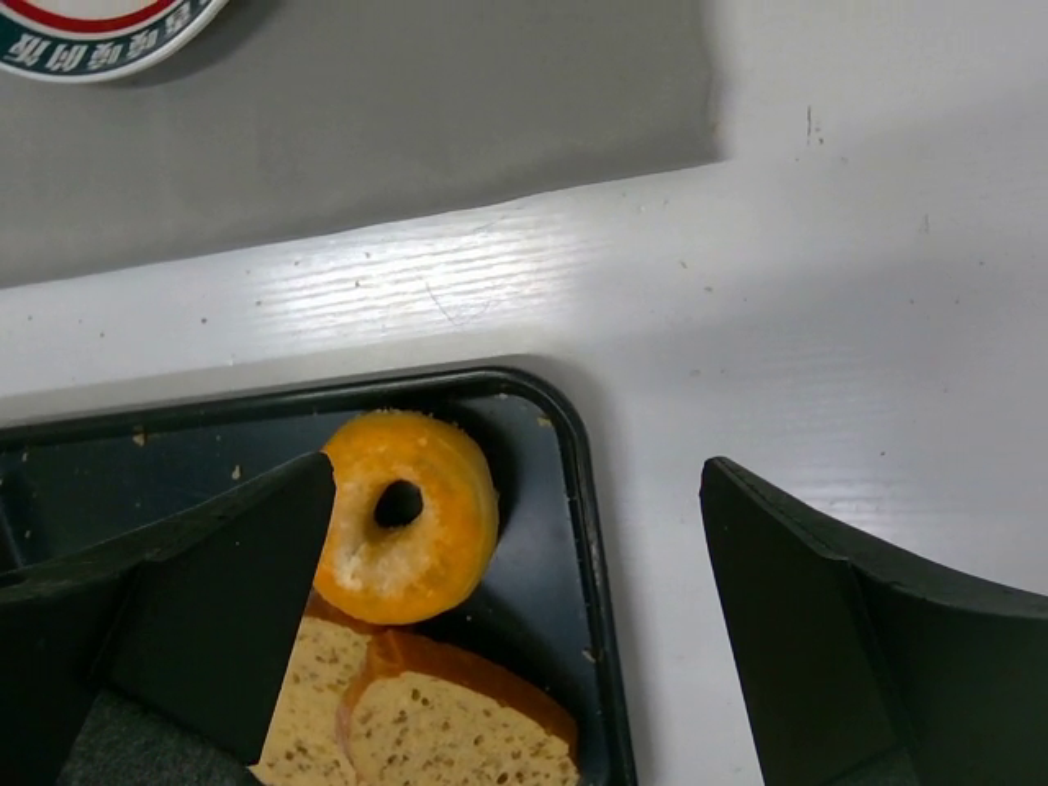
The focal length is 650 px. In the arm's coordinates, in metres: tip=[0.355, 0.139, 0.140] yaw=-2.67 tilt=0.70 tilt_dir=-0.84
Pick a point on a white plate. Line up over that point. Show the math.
White plate: pixel (53, 40)
Spot straight below the gripper: (591, 378)
Gap right in the image ≈ -0.214 m
Gap up in the image ≈ 0.136 m
Image right, in the arm's axes = (cos(yaw), sin(yaw)) = (cos(-2.67), sin(-2.67)) = (-0.891, -0.454)
Image up, in the arm's axes = (-sin(yaw), cos(yaw)) = (0.454, -0.891)
Move = gap right * image right + gap up * image up = -0.214 * (-0.891, -0.454) + 0.136 * (0.454, -0.891) = (0.252, -0.024) m
Target = tip + move = (0.355, 0.139) + (0.252, -0.024) = (0.607, 0.115) m
Distance to move = sqrt(0.252^2 + (-0.024)^2) = 0.253 m
Lined up already (within 0.02 m)? 0.253 >= 0.02, so no
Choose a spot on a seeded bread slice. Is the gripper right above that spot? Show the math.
Seeded bread slice: pixel (431, 716)
Spot straight below the gripper: (591, 378)
Gap right in the image ≈ -0.060 m
Gap up in the image ≈ -0.141 m
Image right, in the arm's axes = (cos(yaw), sin(yaw)) = (cos(-2.67), sin(-2.67)) = (-0.891, -0.454)
Image up, in the arm's axes = (-sin(yaw), cos(yaw)) = (0.454, -0.891)
Move = gap right * image right + gap up * image up = -0.060 * (-0.891, -0.454) + (-0.141) * (0.454, -0.891) = (-0.011, 0.153) m
Target = tip + move = (0.355, 0.139) + (-0.011, 0.153) = (0.344, 0.292) m
Distance to move = sqrt((-0.011)^2 + 0.153^2) = 0.153 m
Lined up (within 0.02 m)? 0.153 >= 0.02, so no
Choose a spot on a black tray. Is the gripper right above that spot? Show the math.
Black tray: pixel (85, 482)
Spot straight below the gripper: (591, 378)
Gap right in the image ≈ -0.260 m
Gap up in the image ≈ -0.063 m
Image right, in the arm's axes = (cos(yaw), sin(yaw)) = (cos(-2.67), sin(-2.67)) = (-0.891, -0.454)
Image up, in the arm's axes = (-sin(yaw), cos(yaw)) = (0.454, -0.891)
Move = gap right * image right + gap up * image up = -0.260 * (-0.891, -0.454) + (-0.063) * (0.454, -0.891) = (0.203, 0.174) m
Target = tip + move = (0.355, 0.139) + (0.203, 0.174) = (0.558, 0.313) m
Distance to move = sqrt(0.203^2 + 0.174^2) = 0.267 m
Lined up (within 0.02 m)? 0.267 >= 0.02, so no
